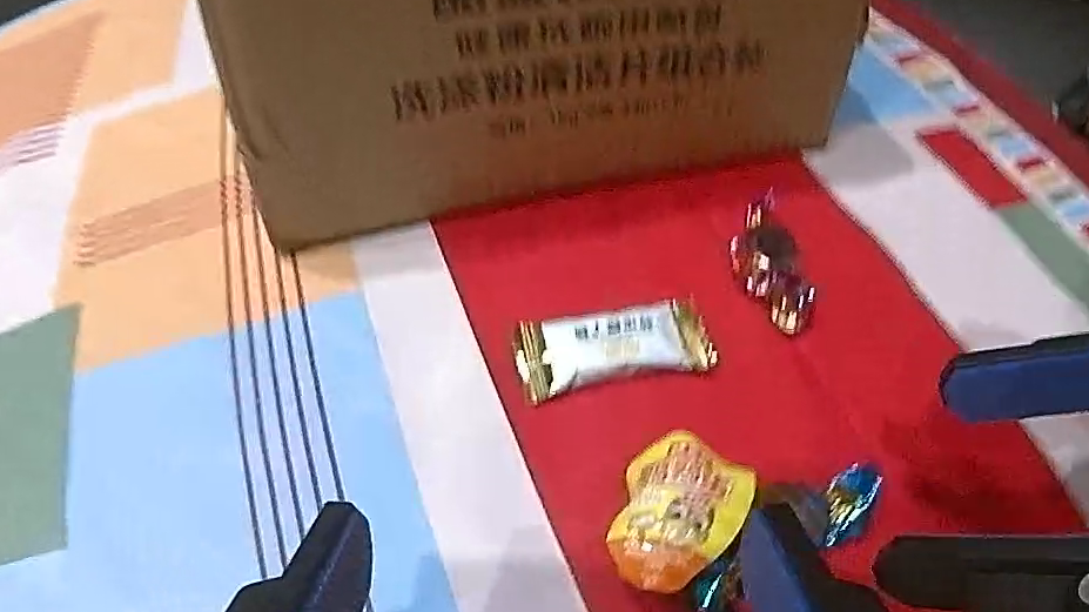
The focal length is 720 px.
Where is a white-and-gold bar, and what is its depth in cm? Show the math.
Location: (618, 343)
Endpoints: (516, 365), (705, 329)
Size in pixels = √((705 − 516)² + (365 − 329)²) = 192 px
True size ≈ 5.9 cm
Distance = focal length × true size / size in pixels = 720 × 5.9 / 192 = 22.1 cm
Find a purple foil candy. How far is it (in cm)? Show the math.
Location: (771, 267)
Endpoints: (743, 225), (809, 323)
Size in pixels = √((809 − 743)² + (323 − 225)²) = 118 px
True size ≈ 3.9 cm
Distance = focal length × true size / size in pixels = 720 × 3.9 / 118 = 23.8 cm
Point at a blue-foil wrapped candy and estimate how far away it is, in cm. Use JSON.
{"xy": [847, 496], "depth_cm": 18.2}
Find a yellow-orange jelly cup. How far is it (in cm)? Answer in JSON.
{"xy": [683, 508], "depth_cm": 17.1}
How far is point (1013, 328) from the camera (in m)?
0.231
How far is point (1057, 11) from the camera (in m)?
2.271
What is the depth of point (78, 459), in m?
0.193
